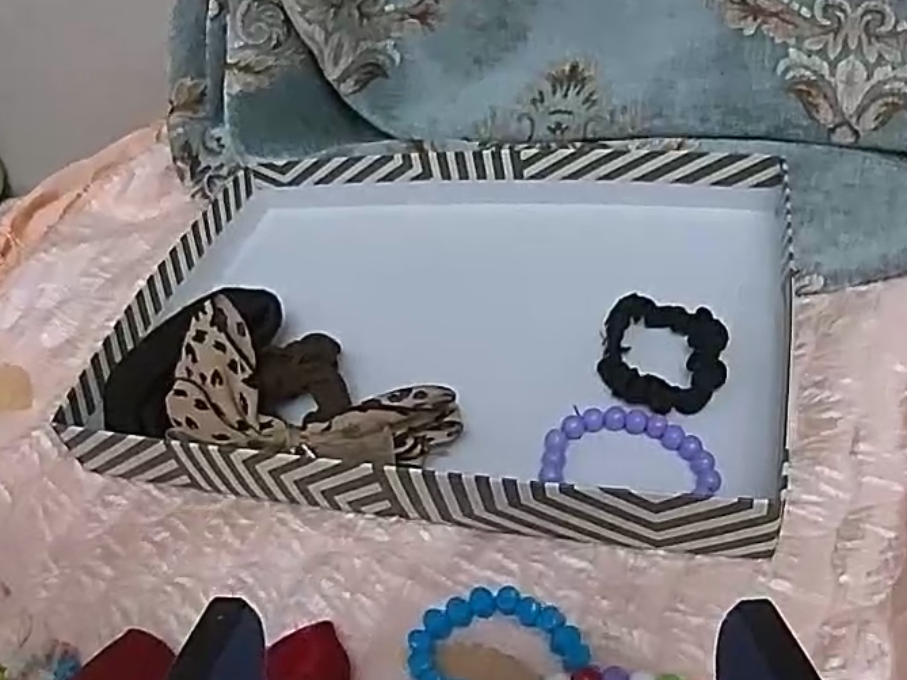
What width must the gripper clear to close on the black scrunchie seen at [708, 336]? 2.2 inches
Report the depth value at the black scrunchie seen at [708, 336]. 14.0 inches
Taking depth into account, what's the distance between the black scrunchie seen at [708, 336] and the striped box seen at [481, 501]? 5.1 inches
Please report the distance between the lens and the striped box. 12.0 inches
